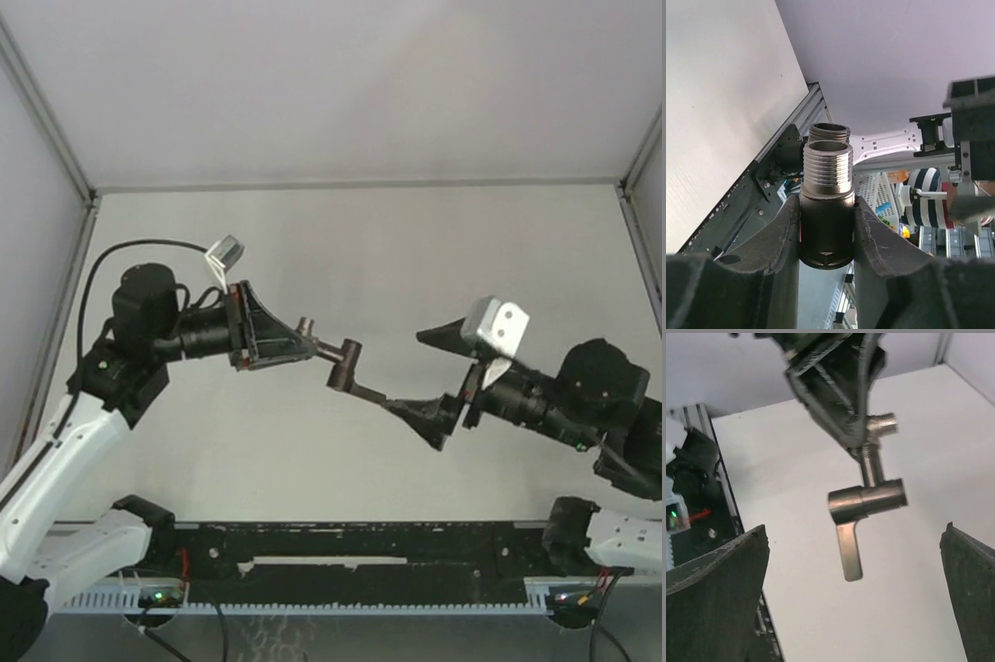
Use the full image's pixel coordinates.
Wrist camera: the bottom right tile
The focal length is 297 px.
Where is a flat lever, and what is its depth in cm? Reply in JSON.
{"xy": [851, 554], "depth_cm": 24.7}
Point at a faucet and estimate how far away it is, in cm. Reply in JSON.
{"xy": [867, 500], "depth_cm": 24.2}
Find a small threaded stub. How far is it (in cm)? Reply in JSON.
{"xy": [882, 424], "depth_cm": 25.7}
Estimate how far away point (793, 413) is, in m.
0.720
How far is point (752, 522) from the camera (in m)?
0.540
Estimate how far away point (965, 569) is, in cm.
11.5
